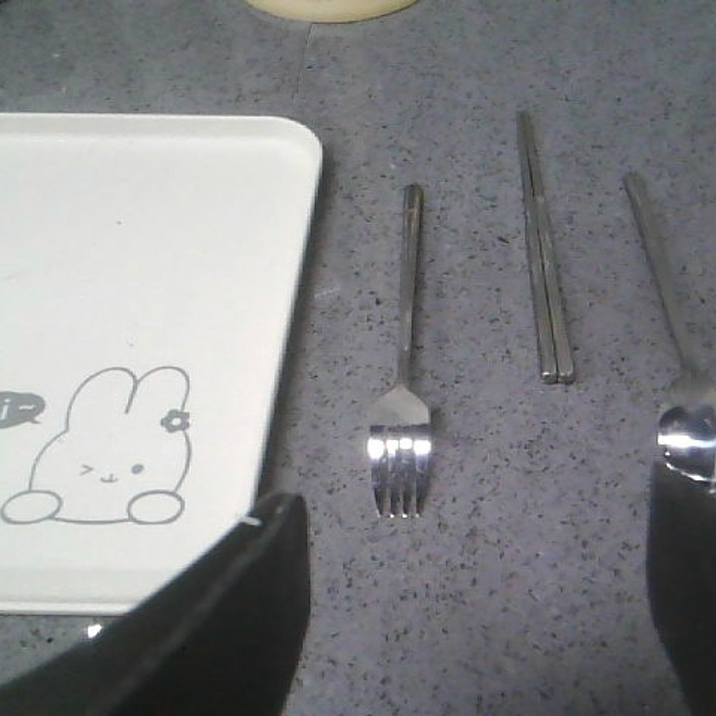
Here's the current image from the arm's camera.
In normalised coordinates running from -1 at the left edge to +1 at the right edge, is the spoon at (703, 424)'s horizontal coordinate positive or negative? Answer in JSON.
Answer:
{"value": "positive"}
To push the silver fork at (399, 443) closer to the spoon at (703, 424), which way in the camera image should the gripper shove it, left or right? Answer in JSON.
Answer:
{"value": "right"}
